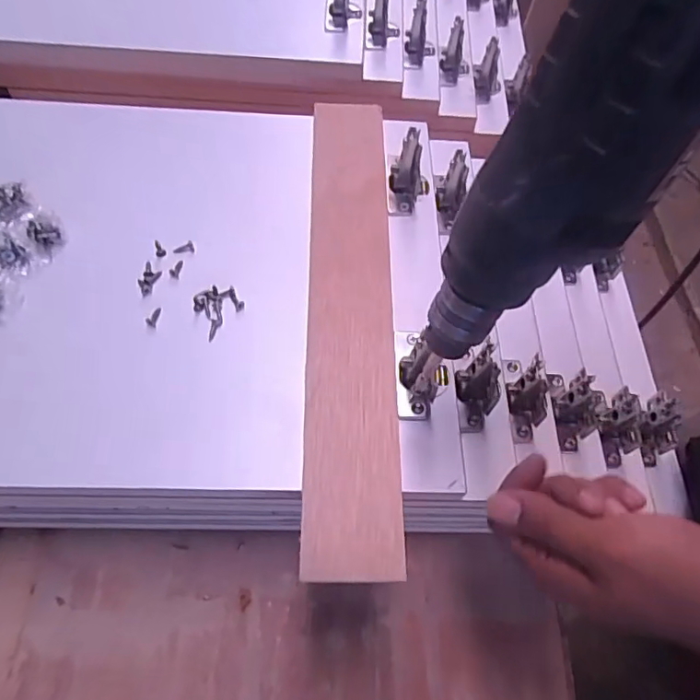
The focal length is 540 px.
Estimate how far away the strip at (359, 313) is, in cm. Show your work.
Opposite edges: (353, 105), (350, 581)
Physical size ≈ 34.2 cm
Apparent size = sqrt((353 - 350)^2 + (581 - 105)^2) = 476 px
Depth = focal length * physical size / apparent size = 540 * 34.2 / 476 = 38.8 cm
